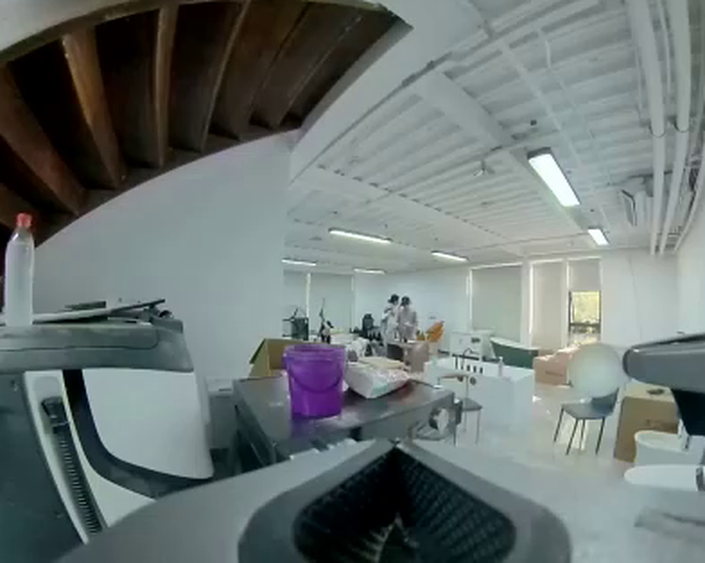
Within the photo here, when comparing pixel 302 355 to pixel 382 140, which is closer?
pixel 302 355

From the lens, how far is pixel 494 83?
56.94 inches

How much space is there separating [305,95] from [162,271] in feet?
4.78

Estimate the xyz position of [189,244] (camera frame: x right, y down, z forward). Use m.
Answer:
(-1.029, -0.242, 1.617)

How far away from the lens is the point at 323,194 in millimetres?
3454

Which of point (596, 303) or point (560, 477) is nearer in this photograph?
point (560, 477)

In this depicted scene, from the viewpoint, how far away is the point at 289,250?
488.7 centimetres

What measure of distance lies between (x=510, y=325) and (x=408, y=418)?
4.85 m

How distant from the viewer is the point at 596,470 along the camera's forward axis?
1.41 m

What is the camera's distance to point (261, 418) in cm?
59.7

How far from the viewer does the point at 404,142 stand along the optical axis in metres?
2.26

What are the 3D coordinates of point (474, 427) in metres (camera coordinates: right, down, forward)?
(1.235, 1.510, 2.369)

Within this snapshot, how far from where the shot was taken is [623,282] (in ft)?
11.19

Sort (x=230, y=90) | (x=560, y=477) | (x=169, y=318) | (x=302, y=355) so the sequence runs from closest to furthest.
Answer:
(x=560, y=477) → (x=302, y=355) → (x=169, y=318) → (x=230, y=90)

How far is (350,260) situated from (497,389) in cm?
344.5

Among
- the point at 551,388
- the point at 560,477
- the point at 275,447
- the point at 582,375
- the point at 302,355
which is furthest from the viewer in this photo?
the point at 551,388

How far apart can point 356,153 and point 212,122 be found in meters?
1.36

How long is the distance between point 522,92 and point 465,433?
3071 mm

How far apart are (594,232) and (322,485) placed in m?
4.75

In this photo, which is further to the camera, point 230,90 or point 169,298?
point 169,298

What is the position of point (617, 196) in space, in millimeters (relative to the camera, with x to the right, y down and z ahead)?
(3104, -1117, 2294)

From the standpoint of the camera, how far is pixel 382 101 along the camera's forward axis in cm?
149.8

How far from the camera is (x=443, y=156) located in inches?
94.77
